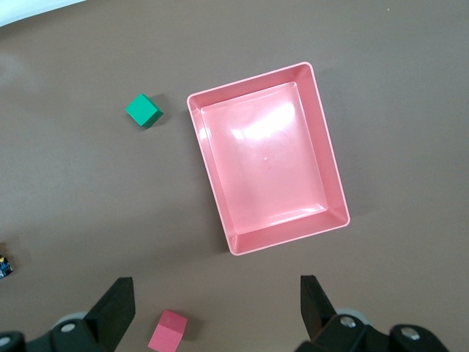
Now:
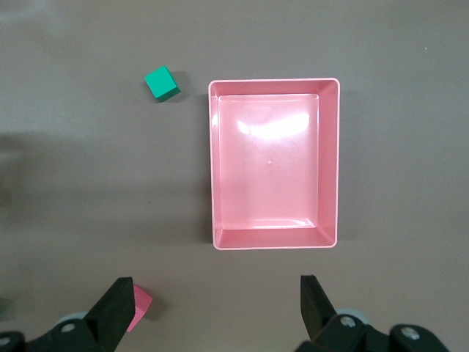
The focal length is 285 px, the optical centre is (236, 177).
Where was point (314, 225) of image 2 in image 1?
[325, 208]
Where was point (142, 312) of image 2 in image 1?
[179, 334]
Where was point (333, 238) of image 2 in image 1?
[345, 217]
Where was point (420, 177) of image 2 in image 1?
[416, 134]
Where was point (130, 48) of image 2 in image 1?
[106, 85]
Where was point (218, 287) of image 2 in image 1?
[247, 292]
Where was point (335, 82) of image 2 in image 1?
[307, 65]
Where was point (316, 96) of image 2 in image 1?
[294, 83]
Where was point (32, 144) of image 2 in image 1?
[37, 199]
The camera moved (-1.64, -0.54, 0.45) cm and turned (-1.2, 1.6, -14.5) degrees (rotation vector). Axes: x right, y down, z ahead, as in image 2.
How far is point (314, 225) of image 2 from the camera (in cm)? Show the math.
In image 1: (325, 208)
Lens distortion: small
Without the rotation = (325, 208) rotated by (1.2, -1.6, 14.5) degrees = (306, 222)
Disparity in x = 306 - 314 = -8 px, too small to triangulate
Depth by eye: about 64.1 cm
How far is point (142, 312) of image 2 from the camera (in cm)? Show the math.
In image 1: (179, 334)
Lens distortion: small
Without the rotation = (179, 334) rotated by (1.2, -1.6, 14.5) degrees = (135, 307)
Disparity in x = 135 - 142 = -7 px, too small to triangulate
Depth by eye: about 60.9 cm
